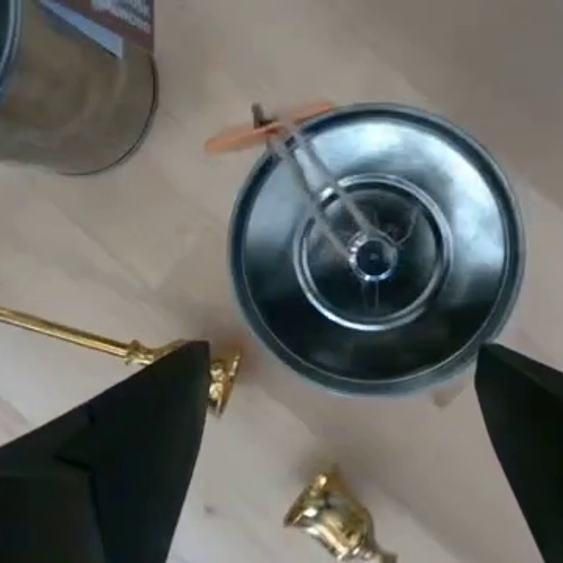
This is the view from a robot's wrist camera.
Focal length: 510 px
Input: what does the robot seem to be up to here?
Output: Possibly handling or picking up tabletop objects
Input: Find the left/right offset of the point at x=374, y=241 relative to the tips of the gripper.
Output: Right by 0.008 m
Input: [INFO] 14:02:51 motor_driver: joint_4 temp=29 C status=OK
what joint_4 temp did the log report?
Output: 29 C
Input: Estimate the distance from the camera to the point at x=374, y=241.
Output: 0.127 m
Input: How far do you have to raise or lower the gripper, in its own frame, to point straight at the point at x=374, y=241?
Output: Up by 0.020 m
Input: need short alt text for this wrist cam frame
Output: Top-down view of a round metallic object, a can and gold-colored metal items on a pale wooden surface, with dark gripper fingers at the edges.
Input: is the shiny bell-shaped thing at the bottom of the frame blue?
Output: No, it's gold-colored.
